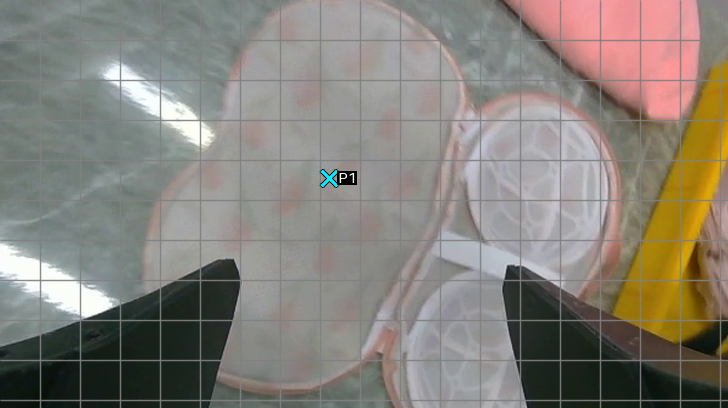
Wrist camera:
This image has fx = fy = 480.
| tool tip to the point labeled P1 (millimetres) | 233 |
